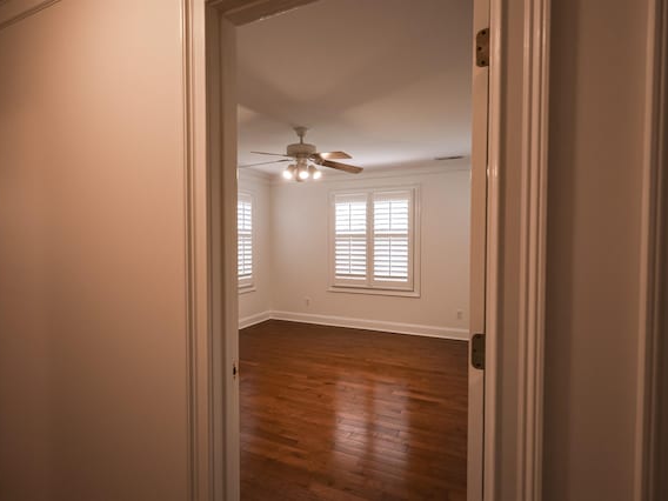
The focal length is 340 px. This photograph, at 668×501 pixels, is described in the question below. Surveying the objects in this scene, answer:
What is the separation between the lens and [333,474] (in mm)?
1991

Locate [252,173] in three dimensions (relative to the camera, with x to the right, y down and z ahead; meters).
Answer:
(-1.30, -1.22, 5.29)

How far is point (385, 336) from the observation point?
193 inches

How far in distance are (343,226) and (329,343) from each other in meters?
1.86

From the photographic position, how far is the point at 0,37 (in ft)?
4.63

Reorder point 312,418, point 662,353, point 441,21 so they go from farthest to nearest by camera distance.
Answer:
point 312,418 → point 441,21 → point 662,353

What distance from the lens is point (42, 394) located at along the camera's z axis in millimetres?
1382

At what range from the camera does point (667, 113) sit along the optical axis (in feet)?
2.00

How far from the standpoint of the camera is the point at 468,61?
79.2 inches

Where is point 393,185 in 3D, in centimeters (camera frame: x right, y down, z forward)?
(88, -98, 503)

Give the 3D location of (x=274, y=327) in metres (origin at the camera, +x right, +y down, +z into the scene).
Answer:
(-0.97, 1.25, 5.40)

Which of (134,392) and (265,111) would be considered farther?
(265,111)

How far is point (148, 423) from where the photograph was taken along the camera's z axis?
1131 millimetres

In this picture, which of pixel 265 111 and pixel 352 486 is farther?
pixel 265 111

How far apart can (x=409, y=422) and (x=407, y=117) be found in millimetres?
2497

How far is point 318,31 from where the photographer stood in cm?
172

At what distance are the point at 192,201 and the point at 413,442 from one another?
2.20 meters

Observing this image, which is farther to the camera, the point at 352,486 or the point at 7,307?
the point at 352,486

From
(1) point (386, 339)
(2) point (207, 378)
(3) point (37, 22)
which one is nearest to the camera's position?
(2) point (207, 378)

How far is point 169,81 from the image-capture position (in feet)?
3.45

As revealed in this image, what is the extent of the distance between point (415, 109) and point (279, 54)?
1277 millimetres

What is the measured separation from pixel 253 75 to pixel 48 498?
245 centimetres

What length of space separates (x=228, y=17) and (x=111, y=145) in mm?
597
